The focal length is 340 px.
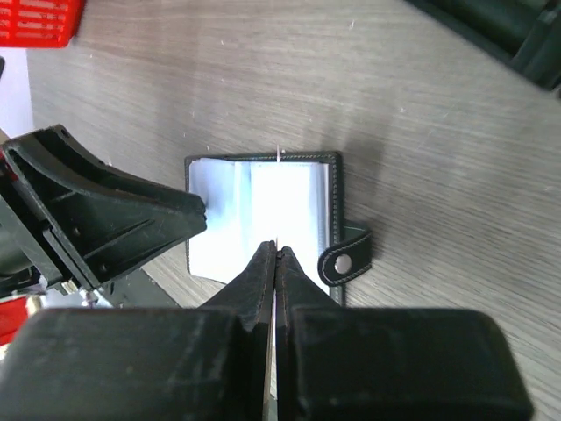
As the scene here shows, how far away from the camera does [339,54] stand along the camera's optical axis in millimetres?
183

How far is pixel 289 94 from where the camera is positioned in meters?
0.210

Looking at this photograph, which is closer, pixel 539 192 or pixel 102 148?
pixel 539 192

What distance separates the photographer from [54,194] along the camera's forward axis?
0.202 metres

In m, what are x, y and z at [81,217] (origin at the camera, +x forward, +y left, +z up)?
(0.213, 0.125, -0.004)

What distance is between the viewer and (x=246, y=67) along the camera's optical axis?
9.09 inches

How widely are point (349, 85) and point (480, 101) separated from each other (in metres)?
0.065

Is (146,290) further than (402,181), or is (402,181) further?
(146,290)

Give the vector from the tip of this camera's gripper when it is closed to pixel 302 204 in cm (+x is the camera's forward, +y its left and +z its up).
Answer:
(6.1, -1.6, 2.1)

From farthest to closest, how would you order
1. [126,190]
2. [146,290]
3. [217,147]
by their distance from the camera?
[146,290] → [217,147] → [126,190]

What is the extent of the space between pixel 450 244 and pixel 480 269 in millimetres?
17

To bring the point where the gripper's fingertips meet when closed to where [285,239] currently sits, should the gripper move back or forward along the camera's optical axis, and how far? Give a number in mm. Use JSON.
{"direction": "forward", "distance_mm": 76}

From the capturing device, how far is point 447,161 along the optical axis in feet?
0.513

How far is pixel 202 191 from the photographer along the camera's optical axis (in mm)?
277

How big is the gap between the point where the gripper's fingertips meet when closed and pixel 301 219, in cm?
6.7

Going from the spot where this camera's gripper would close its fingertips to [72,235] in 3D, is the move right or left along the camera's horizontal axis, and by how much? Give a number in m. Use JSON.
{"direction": "left", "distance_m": 0.126}

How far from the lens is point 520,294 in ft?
0.477

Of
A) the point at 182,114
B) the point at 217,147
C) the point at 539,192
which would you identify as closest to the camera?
the point at 539,192

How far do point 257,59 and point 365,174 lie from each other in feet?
0.351

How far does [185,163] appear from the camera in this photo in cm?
29.7

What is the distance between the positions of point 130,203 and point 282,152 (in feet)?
0.339

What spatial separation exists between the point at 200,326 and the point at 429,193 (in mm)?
154

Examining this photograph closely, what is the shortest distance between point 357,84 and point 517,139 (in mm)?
79

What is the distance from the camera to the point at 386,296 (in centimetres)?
19.0

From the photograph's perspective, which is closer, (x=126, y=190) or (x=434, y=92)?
(x=434, y=92)

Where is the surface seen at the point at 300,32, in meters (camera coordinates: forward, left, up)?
(0.198, -0.011, 0.103)

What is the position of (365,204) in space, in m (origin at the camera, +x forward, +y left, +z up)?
(0.188, -0.046, 0.003)
